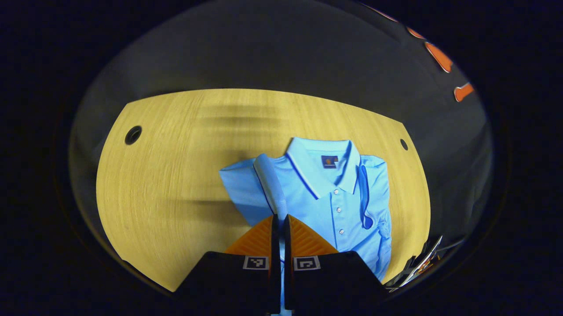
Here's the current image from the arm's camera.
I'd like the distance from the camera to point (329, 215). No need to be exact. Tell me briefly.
Point (329, 215) appears at a camera distance of 22cm.

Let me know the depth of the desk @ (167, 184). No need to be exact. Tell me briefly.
The distance from the camera to the desk @ (167, 184) is 19cm.

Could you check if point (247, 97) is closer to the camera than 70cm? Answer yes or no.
yes

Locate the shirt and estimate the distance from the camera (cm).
(334, 206), 23cm

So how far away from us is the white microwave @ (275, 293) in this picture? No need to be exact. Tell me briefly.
I don't see the white microwave anywhere in the frame.

